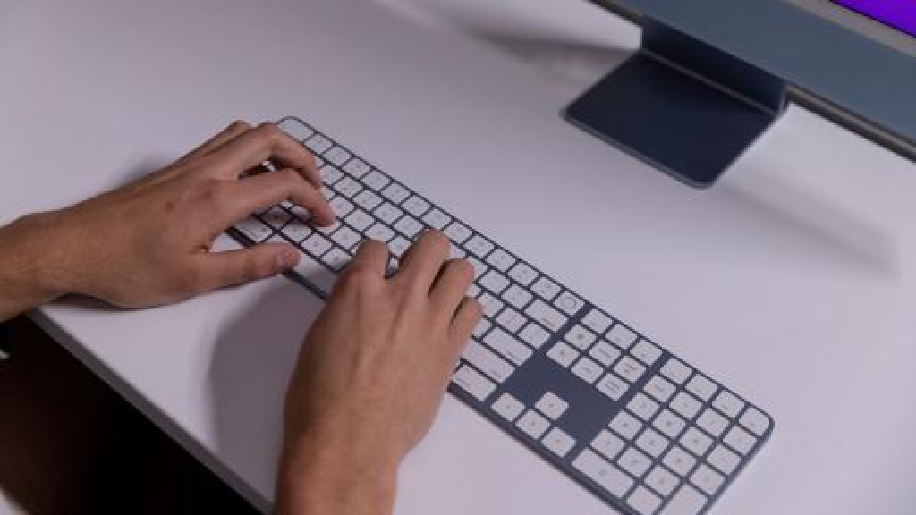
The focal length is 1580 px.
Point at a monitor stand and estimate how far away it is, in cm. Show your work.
Location: (682, 106)
Endpoints: (573, 102), (782, 109)
Apparent size = sqrt((782 - 573)^2 + (109 - 102)^2) = 209 px
True size ≈ 14.6 cm
Depth = focal length * true size / apparent size = 1580 * 14.6 / 209 = 110.4 cm
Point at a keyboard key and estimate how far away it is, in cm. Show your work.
Location: (603, 472)
Endpoints: (576, 456), (628, 489)
Apparent size = sqrt((628 - 576)^2 + (489 - 456)^2) = 62 px
True size ≈ 3.4 cm
Depth = focal length * true size / apparent size = 1580 * 3.4 / 62 = 86.6 cm
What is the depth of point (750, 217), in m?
1.04
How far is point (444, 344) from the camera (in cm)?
91.5
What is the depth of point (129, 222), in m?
0.95
